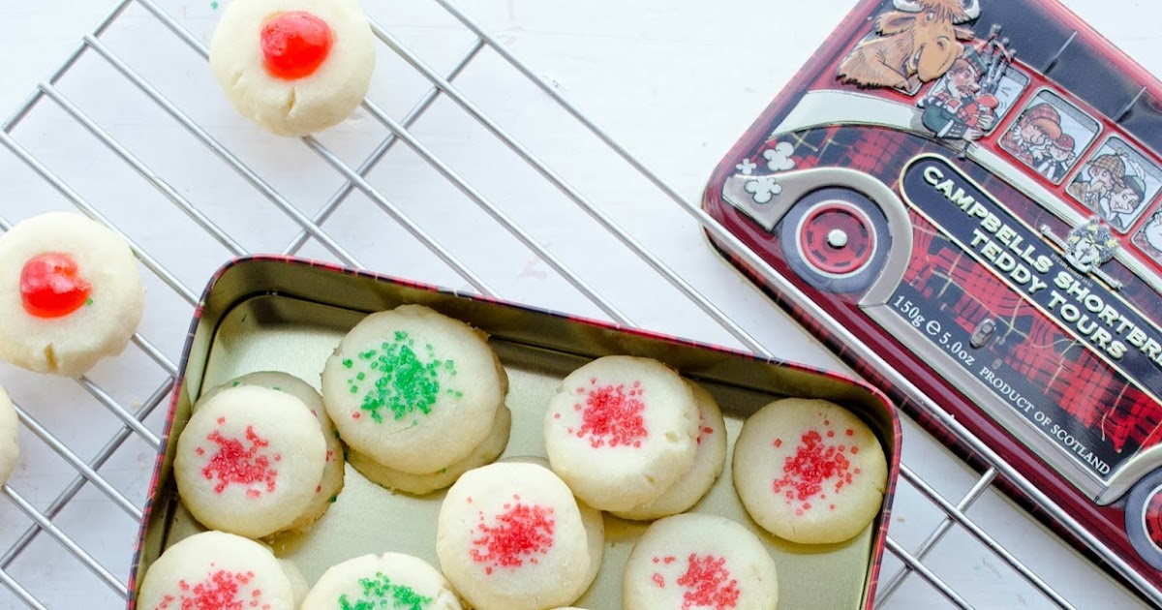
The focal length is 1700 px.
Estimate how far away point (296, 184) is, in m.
0.448
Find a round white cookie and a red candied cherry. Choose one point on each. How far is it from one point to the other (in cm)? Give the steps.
Round white cookie: at (413, 389), depth ≈ 39.7 cm
Red candied cherry: at (295, 45), depth ≈ 41.0 cm
Difference across the image ≈ 8.8 cm
Depth difference = 41.0 − 39.7 = 1.3 cm
Distance = √(difference across the image² + depth difference²) = √(8.8² + 1.3²) = 8.9 cm
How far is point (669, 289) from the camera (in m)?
0.445
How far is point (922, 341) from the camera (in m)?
0.435
